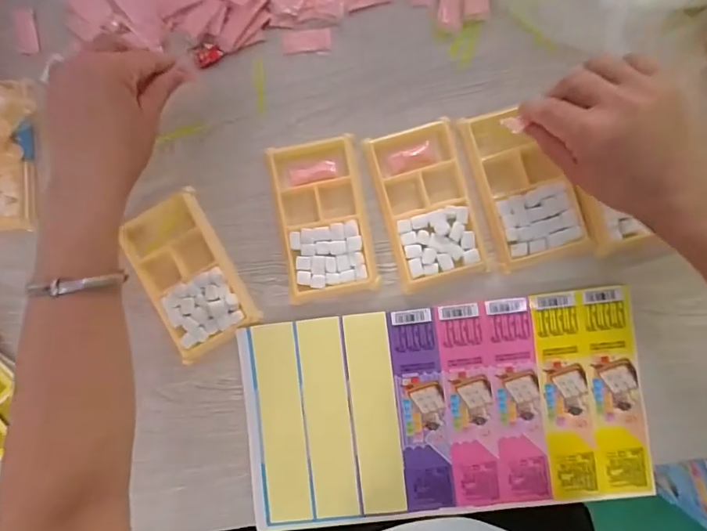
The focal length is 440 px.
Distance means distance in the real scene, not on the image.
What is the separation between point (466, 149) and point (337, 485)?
0.308 metres

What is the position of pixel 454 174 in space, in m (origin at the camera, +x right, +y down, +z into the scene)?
(0.087, -0.078, 0.381)

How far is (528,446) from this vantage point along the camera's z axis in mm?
375

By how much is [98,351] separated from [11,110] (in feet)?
0.771

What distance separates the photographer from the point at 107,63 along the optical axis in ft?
1.013

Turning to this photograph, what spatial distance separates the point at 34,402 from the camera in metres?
0.258

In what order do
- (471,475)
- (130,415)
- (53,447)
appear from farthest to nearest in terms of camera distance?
(471,475) → (130,415) → (53,447)

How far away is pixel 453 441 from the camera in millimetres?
376

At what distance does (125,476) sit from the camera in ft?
0.970

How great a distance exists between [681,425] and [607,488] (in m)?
0.143

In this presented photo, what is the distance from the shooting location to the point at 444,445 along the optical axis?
0.376 m

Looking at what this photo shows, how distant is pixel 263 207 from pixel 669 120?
1.005 ft

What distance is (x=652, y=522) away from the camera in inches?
32.11

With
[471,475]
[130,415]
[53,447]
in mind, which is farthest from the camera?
[471,475]

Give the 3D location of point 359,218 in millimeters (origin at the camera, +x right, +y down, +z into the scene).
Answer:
(5, -40, 379)

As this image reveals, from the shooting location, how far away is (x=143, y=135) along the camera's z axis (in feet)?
1.063

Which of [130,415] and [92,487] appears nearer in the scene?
[92,487]

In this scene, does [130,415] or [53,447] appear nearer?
[53,447]

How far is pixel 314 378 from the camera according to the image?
0.381 m

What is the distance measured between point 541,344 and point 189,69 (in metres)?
0.387

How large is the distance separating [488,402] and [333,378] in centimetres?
13.2

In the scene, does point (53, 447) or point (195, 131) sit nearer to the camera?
point (53, 447)

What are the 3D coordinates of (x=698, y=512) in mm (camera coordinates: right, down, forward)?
(503, 359, 648)
